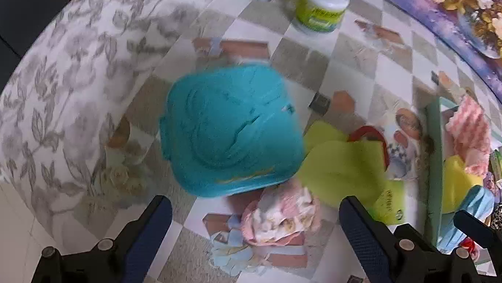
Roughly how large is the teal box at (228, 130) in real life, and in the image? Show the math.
Physical size ≈ 8.6 cm
Opposite edges: (161, 143), (297, 117)
Apparent size = √((297 - 161)² + (143 - 117)²) = 138 px
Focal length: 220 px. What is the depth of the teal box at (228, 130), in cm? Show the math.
Distance from the camera = focal length × physical size / apparent size = 220 × 8.6 / 138 = 13.7 cm
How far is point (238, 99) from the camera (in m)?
0.134
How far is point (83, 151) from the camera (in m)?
0.199
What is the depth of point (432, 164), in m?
0.220
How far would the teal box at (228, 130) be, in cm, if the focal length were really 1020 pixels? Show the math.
Distance from the camera = focal length × physical size / apparent size = 1020 × 8.6 / 138 = 63.6 cm
